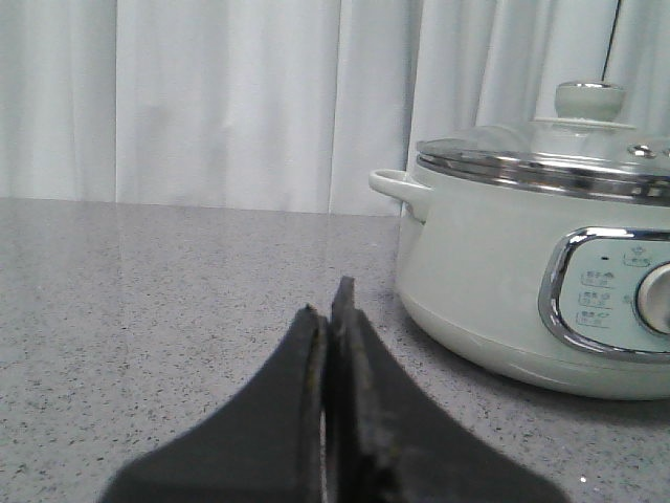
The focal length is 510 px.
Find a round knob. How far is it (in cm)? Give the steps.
Position in the image: (654, 287)
Edges: (653, 269), (653, 329)
Span in pixels = 329 - 269 = 60 px
True span ≈ 3.2 cm
Distance from the camera = focal length × true span / span in pixels = 510 × 3.2 / 60 = 27.2 cm
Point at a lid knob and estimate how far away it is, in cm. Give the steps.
Position in the image: (594, 100)
Edges: (587, 118), (591, 81)
Span in pixels = √((591 - 587)² + (118 - 81)²) = 37 px
True span ≈ 2.6 cm
Distance from the camera = focal length × true span / span in pixels = 510 × 2.6 / 37 = 35.8 cm
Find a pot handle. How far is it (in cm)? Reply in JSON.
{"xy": [396, 183], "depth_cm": 35.7}
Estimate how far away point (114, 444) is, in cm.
25.7
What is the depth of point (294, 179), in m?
0.778
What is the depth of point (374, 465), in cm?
6.4
